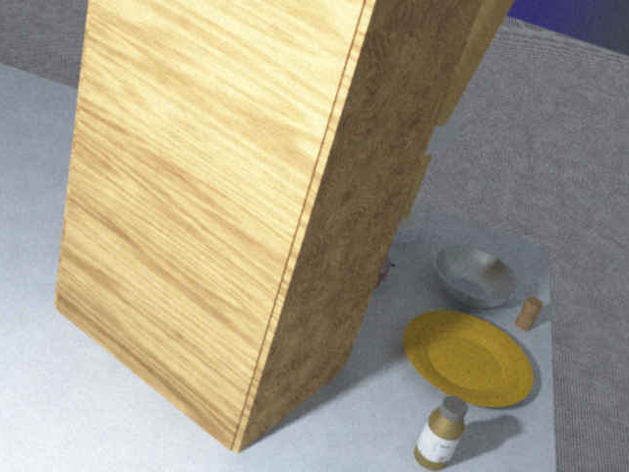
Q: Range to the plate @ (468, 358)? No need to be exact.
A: approx. 1.25 metres
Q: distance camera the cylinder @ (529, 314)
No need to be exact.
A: approx. 1.32 metres
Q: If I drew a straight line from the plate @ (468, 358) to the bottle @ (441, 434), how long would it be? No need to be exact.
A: approx. 0.24 metres
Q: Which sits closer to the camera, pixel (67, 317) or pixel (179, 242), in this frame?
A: pixel (179, 242)
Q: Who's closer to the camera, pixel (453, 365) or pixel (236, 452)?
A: pixel (236, 452)
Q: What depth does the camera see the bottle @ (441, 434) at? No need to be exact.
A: approx. 1.03 metres
